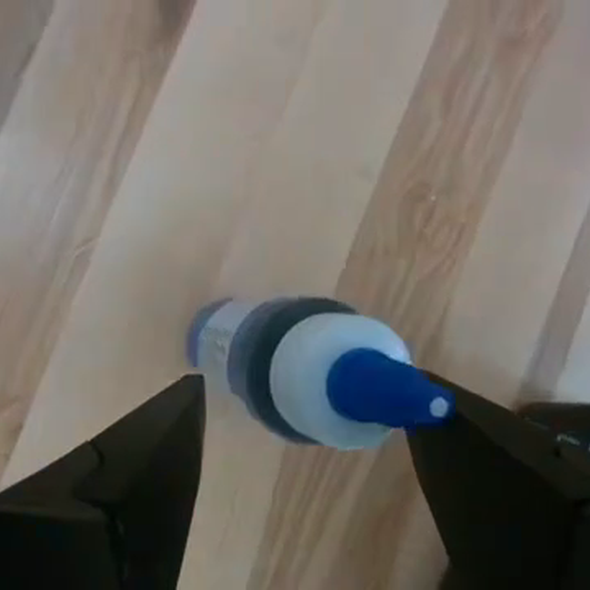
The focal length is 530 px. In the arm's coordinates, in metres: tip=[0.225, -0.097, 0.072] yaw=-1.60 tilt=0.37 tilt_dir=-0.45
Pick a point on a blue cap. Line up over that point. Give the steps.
Blue cap: at (374, 387)
Spot straight below the gripper: (311, 392)
Gap right in the picture ≈ 0.005 m
Gap up in the picture ≈ 0.005 m
Picture right, in the arm's axes = (cos(yaw), sin(yaw)) = (cos(-1.60), sin(-1.60)) = (-0.029, -1.000)
Picture up, in the arm's axes = (-sin(yaw), cos(yaw)) = (1.000, -0.029)
Move = gap right × picture right + gap up × picture up = 0.005 × (-0.029, -1.000) + 0.005 × (1.000, -0.029) = (0.005, -0.005) m
Goal = tip + move = (0.225, -0.097) + (0.005, -0.005) = (0.230, -0.102) m
Distance to move = √(0.005² + (-0.005)²) = 0.007 m
Already lined up (within 0.02 m)? 0.007 < 0.02, so yes
